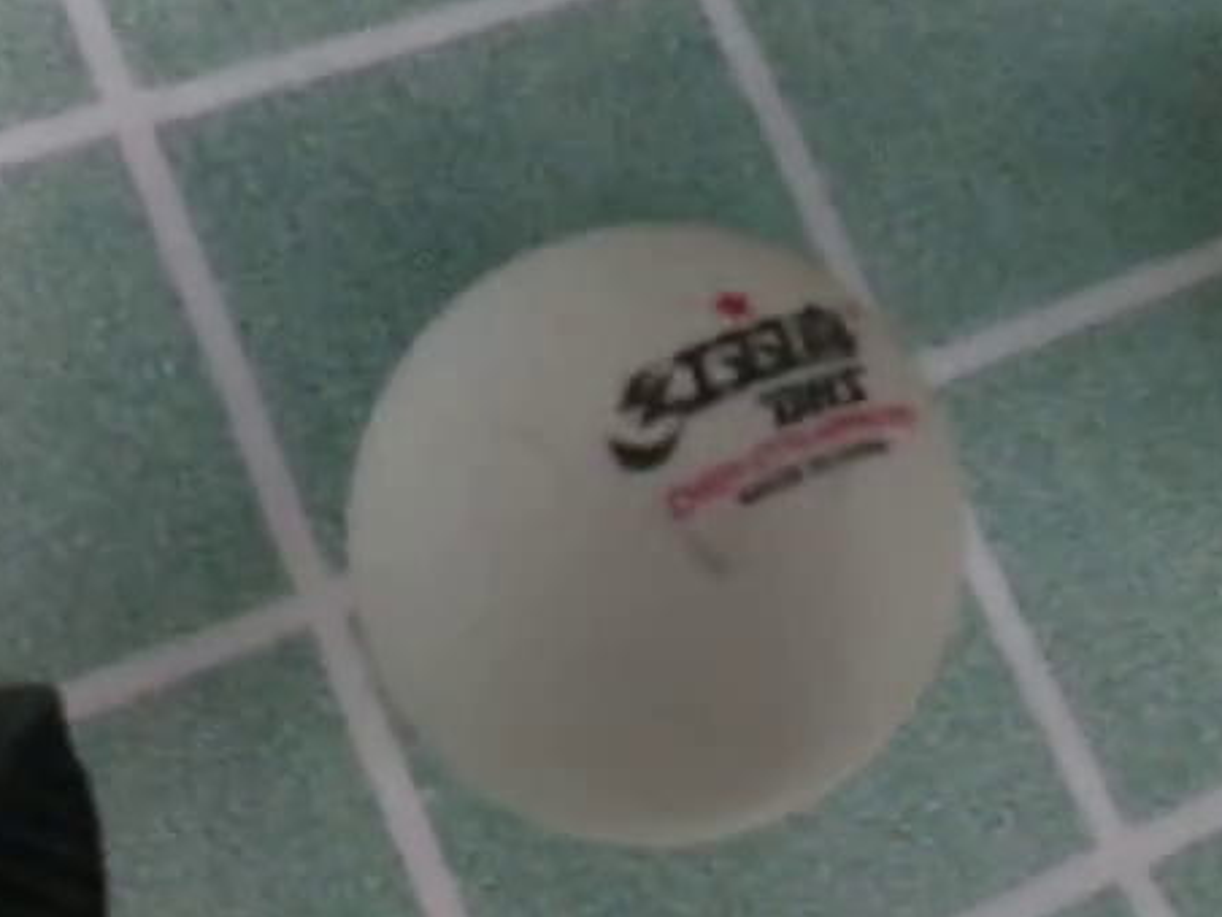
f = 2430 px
- width of the table tennis ball at pixel x=663, y=507 in scene: 3.8 centimetres.
